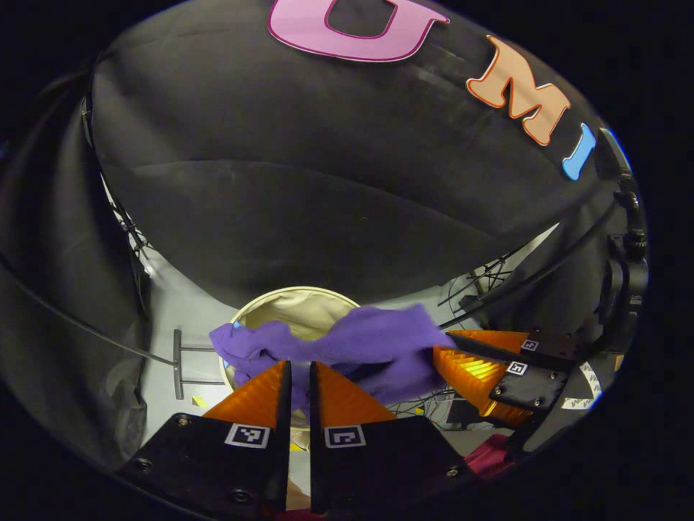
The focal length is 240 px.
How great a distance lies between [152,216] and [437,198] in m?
0.654

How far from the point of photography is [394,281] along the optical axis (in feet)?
2.429

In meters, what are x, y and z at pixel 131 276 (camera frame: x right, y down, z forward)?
(-0.526, 0.042, 0.385)

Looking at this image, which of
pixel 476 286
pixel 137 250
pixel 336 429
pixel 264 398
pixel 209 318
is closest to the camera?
pixel 336 429

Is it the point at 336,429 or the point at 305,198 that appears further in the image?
the point at 305,198

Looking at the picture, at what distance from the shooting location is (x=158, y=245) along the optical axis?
1.432 ft

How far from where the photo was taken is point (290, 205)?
42.7cm

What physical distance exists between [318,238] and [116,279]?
0.497m

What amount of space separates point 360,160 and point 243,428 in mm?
449

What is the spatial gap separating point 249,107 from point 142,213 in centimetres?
34.7

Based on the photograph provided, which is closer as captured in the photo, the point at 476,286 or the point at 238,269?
the point at 238,269

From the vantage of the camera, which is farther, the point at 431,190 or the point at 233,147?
the point at 431,190

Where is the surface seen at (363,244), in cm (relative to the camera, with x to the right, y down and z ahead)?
(4.0, -4.5, 56.3)

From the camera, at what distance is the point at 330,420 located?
79mm

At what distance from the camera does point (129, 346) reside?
0.263 meters

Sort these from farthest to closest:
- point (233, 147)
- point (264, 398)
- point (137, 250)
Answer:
point (137, 250)
point (233, 147)
point (264, 398)

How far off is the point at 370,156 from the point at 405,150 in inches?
2.89

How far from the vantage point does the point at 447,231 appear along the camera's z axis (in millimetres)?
582

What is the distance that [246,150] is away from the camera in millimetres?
325

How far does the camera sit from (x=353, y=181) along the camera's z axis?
41.8cm

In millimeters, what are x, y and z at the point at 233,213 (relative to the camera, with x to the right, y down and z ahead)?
(-222, -107, 409)

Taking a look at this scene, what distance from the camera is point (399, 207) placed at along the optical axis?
0.484m

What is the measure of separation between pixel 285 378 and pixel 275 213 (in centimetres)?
38.0
